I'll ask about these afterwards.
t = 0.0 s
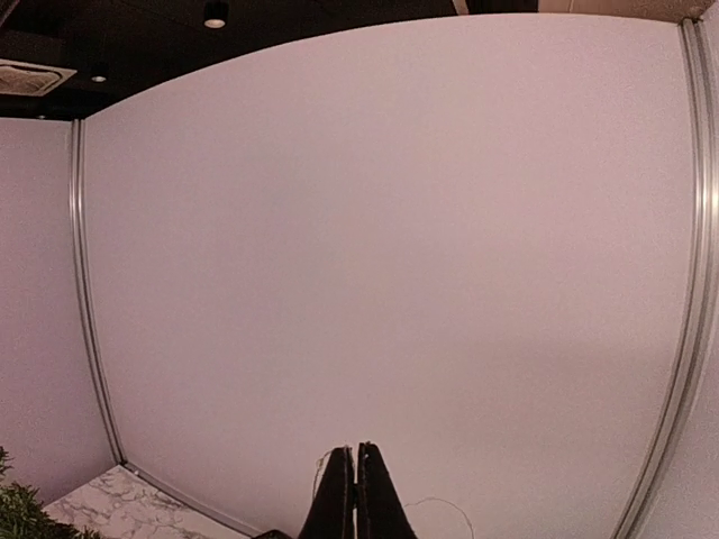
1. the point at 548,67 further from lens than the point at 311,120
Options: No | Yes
No
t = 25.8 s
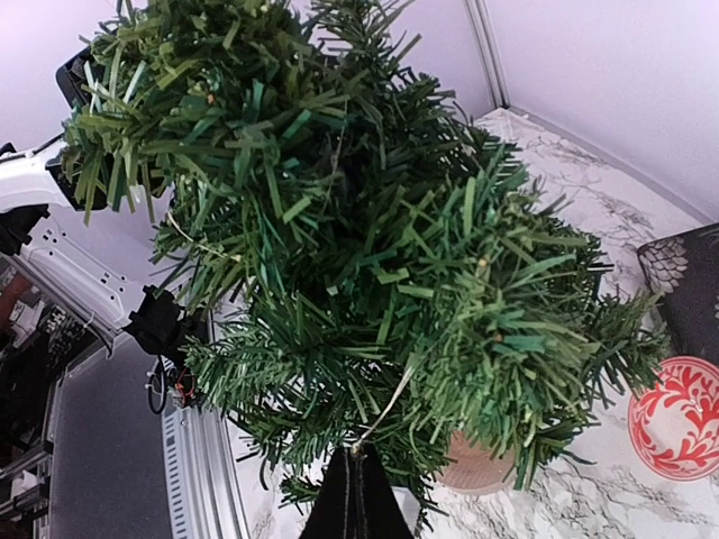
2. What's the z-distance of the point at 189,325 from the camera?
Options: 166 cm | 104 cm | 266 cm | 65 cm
65 cm
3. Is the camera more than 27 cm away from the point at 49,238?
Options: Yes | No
Yes
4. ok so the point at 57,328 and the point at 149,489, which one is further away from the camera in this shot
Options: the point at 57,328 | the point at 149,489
the point at 57,328
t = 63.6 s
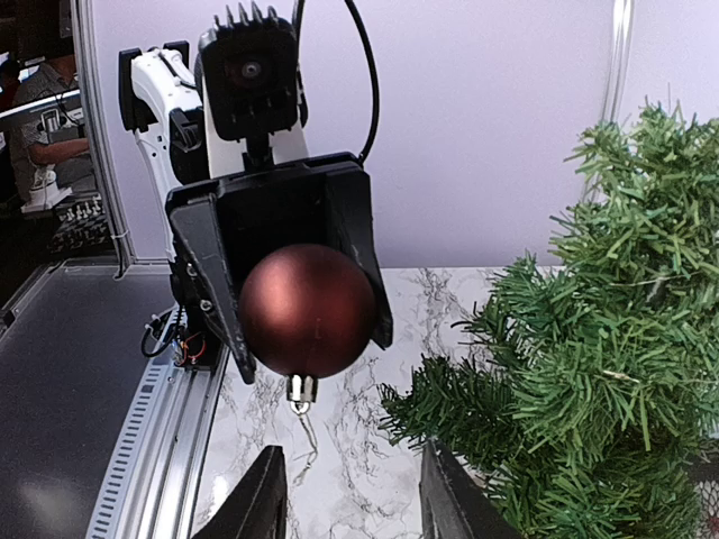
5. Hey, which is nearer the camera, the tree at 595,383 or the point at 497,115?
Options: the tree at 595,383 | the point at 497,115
the tree at 595,383
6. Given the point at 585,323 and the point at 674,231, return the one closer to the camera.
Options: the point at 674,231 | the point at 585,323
the point at 674,231
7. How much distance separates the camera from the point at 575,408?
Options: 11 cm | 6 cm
11 cm
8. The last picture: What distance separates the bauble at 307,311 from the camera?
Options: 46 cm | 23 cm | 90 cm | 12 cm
12 cm
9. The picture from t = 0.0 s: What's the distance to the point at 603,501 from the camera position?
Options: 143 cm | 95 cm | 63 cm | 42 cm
42 cm
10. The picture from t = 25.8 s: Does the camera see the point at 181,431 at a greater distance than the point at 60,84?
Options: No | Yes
Yes
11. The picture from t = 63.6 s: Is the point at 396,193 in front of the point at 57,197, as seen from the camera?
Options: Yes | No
Yes
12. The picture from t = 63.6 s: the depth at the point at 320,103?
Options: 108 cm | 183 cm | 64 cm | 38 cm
64 cm
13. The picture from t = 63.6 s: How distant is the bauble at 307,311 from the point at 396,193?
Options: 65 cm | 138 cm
65 cm
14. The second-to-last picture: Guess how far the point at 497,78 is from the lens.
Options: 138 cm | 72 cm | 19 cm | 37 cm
72 cm
